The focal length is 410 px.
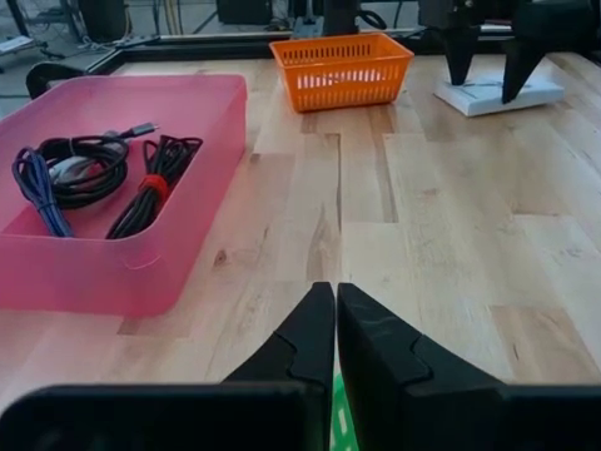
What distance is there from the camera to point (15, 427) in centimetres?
3.4

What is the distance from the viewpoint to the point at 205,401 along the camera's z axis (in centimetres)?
3.4

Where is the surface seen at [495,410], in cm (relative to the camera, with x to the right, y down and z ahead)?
(1.8, 1.7, 3.6)

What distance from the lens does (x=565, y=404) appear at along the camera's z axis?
35mm

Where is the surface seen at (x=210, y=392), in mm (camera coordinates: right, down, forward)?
(-8, 14, 35)

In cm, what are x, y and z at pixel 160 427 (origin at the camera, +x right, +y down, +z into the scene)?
(-1.2, 1.8, 3.5)

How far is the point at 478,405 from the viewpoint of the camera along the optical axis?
3.9cm

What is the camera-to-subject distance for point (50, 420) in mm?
34

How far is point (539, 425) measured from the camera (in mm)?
35

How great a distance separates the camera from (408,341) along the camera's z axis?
0.072 meters

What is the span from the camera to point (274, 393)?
0.034 meters

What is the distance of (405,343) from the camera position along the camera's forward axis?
0.071 metres
